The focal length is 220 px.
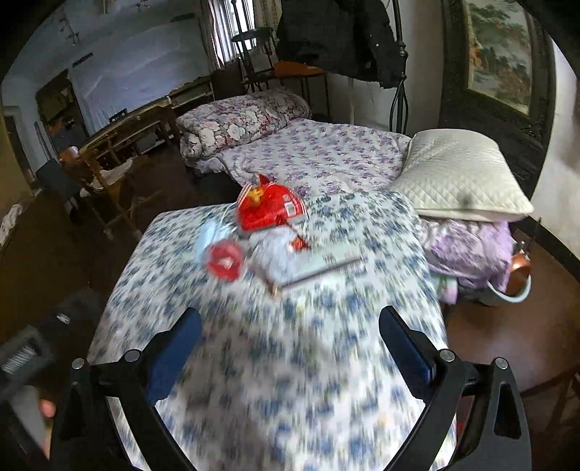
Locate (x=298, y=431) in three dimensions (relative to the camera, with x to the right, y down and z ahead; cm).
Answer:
(0.6, 16.7, 15.1)

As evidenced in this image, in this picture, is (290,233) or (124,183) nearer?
(290,233)

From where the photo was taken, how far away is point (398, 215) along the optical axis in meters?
0.32

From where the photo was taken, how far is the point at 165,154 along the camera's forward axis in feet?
7.73

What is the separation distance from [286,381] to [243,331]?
0.07 metres

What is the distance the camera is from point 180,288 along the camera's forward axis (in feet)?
0.93

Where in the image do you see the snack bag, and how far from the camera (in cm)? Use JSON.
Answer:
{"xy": [268, 212], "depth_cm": 31.0}

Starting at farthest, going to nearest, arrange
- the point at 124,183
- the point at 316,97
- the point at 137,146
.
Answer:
the point at 137,146 > the point at 316,97 > the point at 124,183

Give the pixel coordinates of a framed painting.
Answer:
(500, 54)

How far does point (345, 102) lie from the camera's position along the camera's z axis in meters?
1.30

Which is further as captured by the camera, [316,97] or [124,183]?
[316,97]

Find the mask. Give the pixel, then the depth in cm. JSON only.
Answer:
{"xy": [207, 236], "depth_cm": 29.7}

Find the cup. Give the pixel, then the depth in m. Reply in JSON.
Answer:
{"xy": [224, 263], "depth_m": 0.267}

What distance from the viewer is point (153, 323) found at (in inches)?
9.73

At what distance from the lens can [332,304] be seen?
0.24m

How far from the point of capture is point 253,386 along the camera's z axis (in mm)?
187

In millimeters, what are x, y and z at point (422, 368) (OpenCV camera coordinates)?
(48, 45, 63)

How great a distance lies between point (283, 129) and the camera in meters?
1.27

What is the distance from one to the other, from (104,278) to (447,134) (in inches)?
75.59

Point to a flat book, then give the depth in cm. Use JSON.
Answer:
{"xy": [319, 263], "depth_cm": 25.1}

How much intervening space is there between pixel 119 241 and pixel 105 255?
152 millimetres

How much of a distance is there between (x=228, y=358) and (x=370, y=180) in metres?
0.67

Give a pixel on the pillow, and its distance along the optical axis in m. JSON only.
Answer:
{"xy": [460, 178], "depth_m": 0.385}
